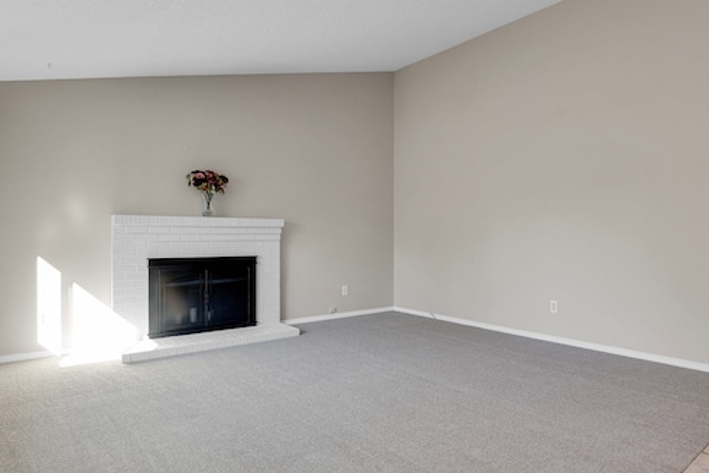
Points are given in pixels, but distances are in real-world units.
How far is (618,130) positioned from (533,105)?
96 centimetres

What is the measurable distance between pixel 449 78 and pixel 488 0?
155 cm

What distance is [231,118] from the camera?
550 cm

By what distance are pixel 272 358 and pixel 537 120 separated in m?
3.46

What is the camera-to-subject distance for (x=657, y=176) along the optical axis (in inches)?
159

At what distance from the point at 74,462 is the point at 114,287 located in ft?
8.33

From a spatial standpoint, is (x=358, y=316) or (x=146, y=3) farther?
(x=358, y=316)

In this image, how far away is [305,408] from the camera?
3075 mm

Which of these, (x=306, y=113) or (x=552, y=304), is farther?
(x=306, y=113)

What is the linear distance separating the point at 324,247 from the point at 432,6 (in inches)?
121

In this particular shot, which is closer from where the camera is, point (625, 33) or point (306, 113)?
point (625, 33)

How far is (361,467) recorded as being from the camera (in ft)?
7.55

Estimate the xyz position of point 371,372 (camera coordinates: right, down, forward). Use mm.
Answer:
(137, 1035, 3828)

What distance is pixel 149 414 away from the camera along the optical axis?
3.04 metres

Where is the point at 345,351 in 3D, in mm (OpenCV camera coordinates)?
(-72, 1028, 4527)

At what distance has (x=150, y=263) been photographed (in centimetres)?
490

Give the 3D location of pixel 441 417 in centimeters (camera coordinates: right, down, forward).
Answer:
(51, 105, 290)

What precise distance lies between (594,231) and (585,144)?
2.69ft

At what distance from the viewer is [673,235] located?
395cm

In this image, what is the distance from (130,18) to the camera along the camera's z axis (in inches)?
130

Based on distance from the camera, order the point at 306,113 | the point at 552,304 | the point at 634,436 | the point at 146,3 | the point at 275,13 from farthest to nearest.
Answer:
the point at 306,113, the point at 552,304, the point at 275,13, the point at 146,3, the point at 634,436

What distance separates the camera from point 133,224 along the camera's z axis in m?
4.81

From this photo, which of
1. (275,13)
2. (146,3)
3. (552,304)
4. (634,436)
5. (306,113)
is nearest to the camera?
(634,436)
